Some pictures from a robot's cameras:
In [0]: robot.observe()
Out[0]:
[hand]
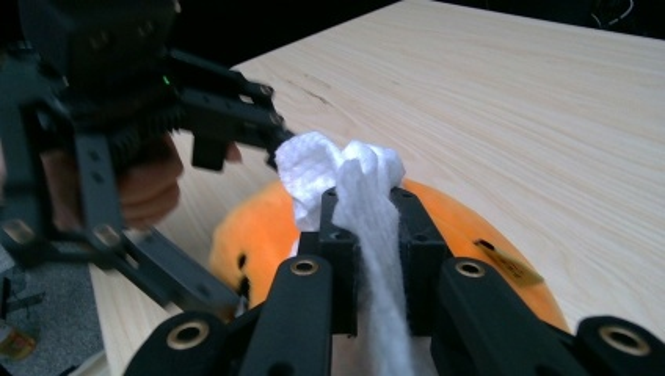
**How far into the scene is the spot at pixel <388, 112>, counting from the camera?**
0.354 meters.

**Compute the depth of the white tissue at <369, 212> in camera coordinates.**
About 0.084 meters from the camera.

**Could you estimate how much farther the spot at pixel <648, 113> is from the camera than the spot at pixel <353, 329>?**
The gap is 0.217 meters.

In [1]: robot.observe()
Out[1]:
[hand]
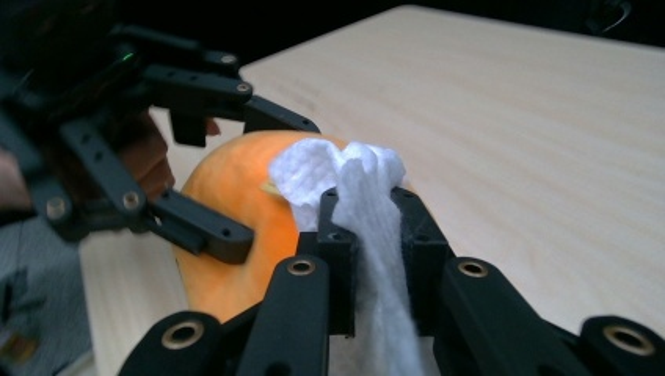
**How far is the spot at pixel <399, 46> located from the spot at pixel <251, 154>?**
About 0.444 meters.

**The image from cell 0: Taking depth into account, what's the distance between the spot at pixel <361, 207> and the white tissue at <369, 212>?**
0.002 meters

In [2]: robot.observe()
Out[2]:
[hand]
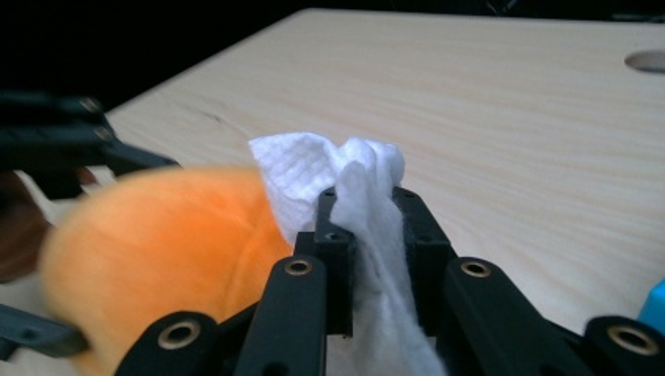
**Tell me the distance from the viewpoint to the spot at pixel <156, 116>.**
I'd estimate 0.441 meters.

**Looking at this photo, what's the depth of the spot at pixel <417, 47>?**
I'd estimate 0.429 meters.

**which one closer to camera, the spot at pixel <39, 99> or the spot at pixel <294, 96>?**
The spot at pixel <39, 99> is the nearer one.

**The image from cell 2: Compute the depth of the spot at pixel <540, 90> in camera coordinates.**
0.309 meters, roughly.

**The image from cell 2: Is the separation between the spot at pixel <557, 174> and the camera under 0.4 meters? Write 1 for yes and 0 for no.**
1

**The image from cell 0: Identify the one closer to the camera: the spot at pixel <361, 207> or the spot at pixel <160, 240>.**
Pretty sure it's the spot at pixel <361, 207>.

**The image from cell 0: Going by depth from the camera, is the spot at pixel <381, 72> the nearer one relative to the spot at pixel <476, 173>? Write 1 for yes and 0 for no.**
0

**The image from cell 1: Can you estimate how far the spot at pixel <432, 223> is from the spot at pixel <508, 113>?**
roughly 0.304 meters

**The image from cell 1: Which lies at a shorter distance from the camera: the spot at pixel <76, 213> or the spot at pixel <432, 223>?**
I'd say the spot at pixel <432, 223>.

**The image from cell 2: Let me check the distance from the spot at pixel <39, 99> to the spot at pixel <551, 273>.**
0.274 meters

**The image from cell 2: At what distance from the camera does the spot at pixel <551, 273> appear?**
That's 0.183 meters.

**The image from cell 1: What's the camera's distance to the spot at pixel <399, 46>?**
Looks like 0.505 meters.

